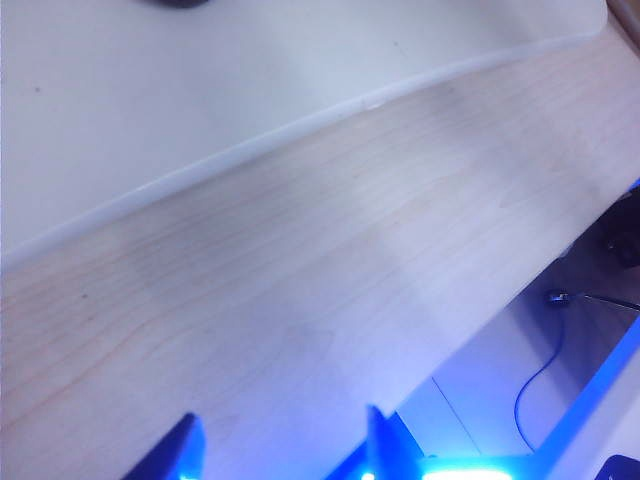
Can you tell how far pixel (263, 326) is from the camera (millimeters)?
241 mm.
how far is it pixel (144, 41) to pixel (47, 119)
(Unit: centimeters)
5.5 cm.
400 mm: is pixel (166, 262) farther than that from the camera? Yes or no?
No.
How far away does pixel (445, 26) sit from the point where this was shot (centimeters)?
28.9 cm.
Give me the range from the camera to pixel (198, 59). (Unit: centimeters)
20.8 cm.
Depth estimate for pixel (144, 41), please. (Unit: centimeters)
20.0 cm.
